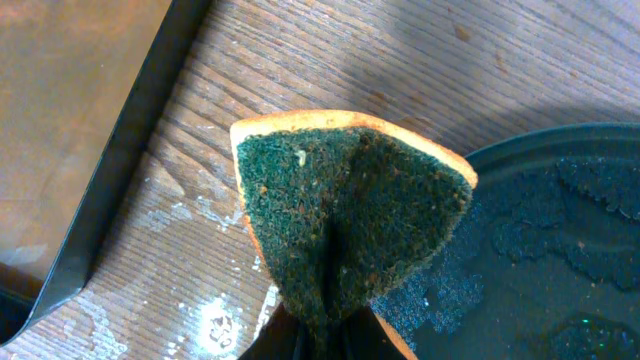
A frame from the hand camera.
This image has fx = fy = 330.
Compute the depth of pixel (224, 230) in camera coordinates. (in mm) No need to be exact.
Around 190mm.

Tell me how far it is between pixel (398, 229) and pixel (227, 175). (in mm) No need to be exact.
Around 143mm.

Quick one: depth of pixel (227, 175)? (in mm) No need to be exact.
Around 191mm.

